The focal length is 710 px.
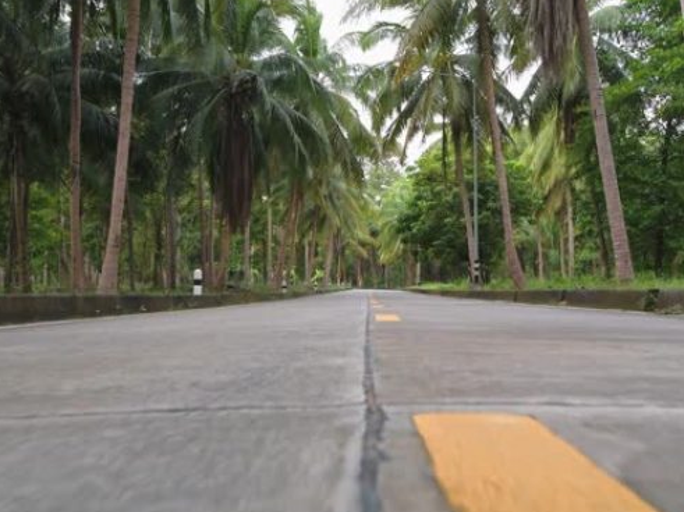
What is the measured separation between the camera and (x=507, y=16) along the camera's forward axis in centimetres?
1916

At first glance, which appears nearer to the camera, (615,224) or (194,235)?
(615,224)

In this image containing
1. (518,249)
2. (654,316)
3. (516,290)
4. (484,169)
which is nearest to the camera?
(654,316)

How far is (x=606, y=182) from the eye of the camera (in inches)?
501

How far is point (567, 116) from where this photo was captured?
930 inches

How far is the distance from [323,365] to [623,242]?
1060 centimetres

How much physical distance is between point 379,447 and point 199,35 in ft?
49.6

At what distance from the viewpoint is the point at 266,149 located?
23.9 m

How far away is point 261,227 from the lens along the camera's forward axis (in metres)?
47.3

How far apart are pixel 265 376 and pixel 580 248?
181 ft

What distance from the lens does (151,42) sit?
23.3m

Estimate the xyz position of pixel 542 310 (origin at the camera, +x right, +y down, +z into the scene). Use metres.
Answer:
(3.00, 0.82, 10.52)

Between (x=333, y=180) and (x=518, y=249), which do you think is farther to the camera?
(x=518, y=249)

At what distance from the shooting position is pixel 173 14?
20050mm

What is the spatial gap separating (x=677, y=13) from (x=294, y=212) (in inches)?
691

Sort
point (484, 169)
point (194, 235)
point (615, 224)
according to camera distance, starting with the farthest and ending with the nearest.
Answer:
point (194, 235), point (484, 169), point (615, 224)

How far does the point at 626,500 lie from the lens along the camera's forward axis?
4.05ft

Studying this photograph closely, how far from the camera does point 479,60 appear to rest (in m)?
20.9

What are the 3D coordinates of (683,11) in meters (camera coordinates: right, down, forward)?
(7.75, -5.56, 15.82)

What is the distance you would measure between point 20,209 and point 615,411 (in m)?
19.2

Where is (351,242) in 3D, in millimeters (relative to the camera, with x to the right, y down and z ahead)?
(1014, -1345, 72493)

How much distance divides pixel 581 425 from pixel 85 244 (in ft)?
132

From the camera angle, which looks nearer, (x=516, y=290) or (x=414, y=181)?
(x=516, y=290)
